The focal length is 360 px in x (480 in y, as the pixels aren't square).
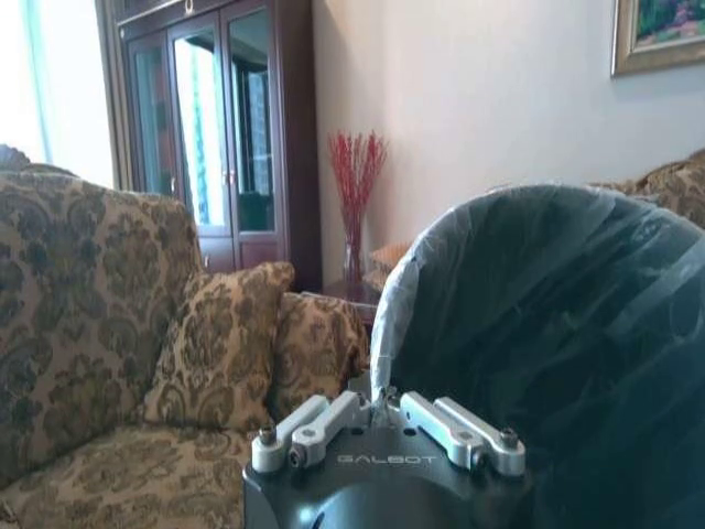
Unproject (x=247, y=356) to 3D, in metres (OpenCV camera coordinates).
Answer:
(-0.313, 0.193, 1.025)

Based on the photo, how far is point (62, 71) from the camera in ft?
8.830

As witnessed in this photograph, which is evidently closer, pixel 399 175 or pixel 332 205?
pixel 399 175

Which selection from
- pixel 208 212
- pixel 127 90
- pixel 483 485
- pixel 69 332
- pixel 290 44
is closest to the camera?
pixel 483 485

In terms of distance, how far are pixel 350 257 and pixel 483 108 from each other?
3.534ft

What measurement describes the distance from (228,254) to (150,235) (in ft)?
4.562

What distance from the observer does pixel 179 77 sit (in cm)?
270.8

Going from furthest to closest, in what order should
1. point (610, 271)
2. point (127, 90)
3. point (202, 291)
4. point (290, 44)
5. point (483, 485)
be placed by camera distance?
point (127, 90) → point (290, 44) → point (202, 291) → point (610, 271) → point (483, 485)

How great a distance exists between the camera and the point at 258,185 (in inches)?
96.44

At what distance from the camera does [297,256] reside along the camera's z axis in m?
2.432

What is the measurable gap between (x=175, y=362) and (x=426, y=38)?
6.694 feet

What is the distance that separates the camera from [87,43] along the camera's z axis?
111.49 inches

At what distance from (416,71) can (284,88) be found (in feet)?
2.821

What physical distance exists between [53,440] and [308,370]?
0.653 m

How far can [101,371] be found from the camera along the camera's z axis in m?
1.014

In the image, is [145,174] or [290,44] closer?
[290,44]

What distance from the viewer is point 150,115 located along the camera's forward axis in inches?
113.76

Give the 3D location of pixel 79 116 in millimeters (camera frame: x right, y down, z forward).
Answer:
(-2155, -875, 2779)

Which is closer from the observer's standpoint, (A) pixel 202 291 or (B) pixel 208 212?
(A) pixel 202 291

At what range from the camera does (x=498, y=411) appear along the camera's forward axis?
243mm

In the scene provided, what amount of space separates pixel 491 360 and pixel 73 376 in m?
1.125

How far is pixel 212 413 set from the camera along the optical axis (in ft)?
3.234

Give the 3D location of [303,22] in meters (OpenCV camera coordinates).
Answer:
(-0.368, -1.269, 2.481)
